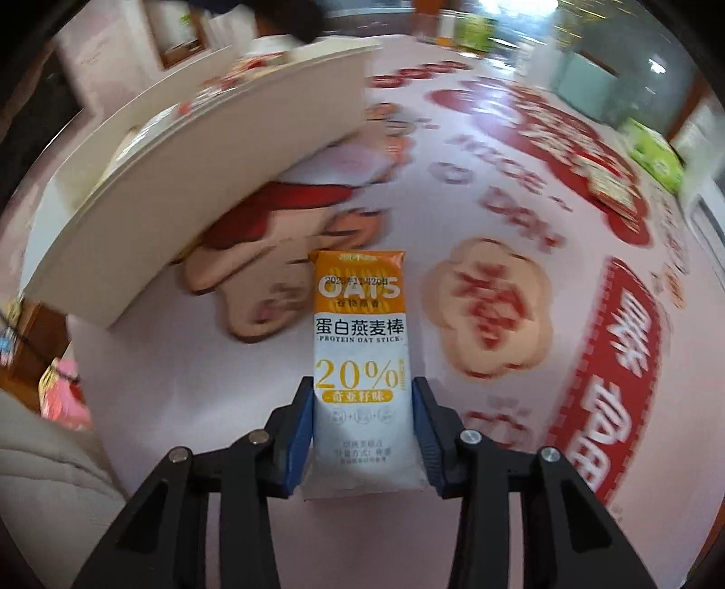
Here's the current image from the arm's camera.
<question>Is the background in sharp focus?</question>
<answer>No, it's blurry.</answer>
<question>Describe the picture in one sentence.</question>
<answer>A gripper's two black jaws are on either side of an orange and white packet on a table with a printed pink and red covering, with a white open-topped bin to the left and blurry items behind.</answer>
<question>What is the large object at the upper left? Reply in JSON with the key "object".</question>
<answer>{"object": "white open-topped bin"}</answer>
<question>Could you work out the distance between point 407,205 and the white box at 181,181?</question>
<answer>5.8 inches</answer>
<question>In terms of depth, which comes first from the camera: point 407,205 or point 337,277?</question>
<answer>point 337,277</answer>
